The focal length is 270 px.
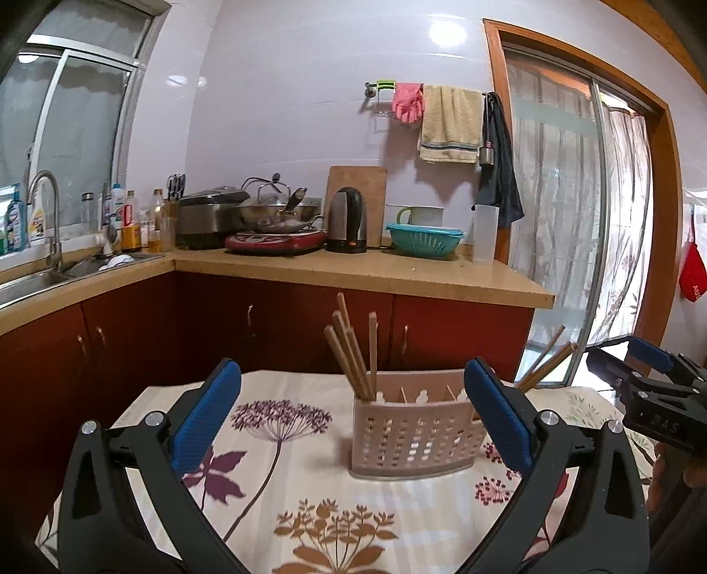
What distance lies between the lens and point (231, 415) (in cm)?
39.1

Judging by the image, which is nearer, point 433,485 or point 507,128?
point 433,485

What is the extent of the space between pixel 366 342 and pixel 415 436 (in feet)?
1.346

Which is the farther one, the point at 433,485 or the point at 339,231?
the point at 339,231

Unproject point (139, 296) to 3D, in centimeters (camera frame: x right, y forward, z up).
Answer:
(-63.4, 62.3, -3.3)

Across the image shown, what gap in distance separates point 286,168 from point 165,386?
41.42 inches

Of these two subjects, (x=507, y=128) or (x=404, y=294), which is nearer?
(x=404, y=294)

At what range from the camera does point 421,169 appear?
1056 mm

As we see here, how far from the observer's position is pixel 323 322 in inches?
27.22

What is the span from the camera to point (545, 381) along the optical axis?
1.279 meters

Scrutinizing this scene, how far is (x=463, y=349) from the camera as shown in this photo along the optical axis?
2.072ft

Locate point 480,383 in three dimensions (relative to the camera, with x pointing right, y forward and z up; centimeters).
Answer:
(5.0, 9.5, -3.9)

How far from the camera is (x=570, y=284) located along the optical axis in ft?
3.817

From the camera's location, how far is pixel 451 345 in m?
0.636

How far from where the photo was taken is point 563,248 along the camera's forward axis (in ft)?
3.752

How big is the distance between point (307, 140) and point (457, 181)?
0.698 m

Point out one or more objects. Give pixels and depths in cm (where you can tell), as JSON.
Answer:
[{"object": "counter", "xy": [354, 270], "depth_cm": 68.4}, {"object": "sink", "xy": [40, 278]}, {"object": "floral tablecloth", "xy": [309, 499], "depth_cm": 25.5}, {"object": "wok", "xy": [274, 217], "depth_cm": 84.0}, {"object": "pinkish perforated utensil holder", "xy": [413, 431], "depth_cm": 26.6}]

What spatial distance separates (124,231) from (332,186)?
0.948 meters
